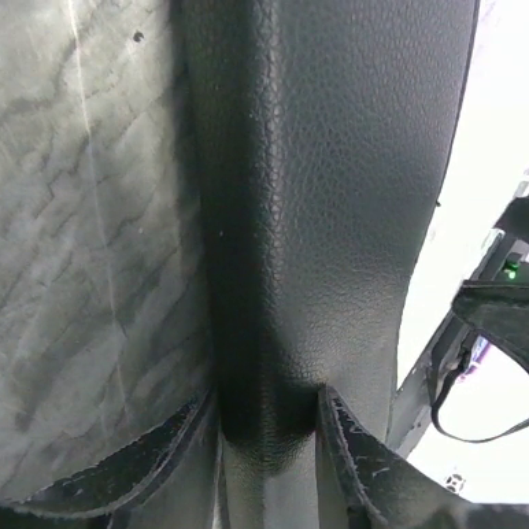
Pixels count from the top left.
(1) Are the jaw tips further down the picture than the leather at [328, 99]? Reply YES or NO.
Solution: YES
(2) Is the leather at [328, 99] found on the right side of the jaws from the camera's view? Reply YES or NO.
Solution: YES
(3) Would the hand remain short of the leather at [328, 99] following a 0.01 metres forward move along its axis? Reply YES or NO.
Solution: YES
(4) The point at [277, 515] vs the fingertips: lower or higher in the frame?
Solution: lower
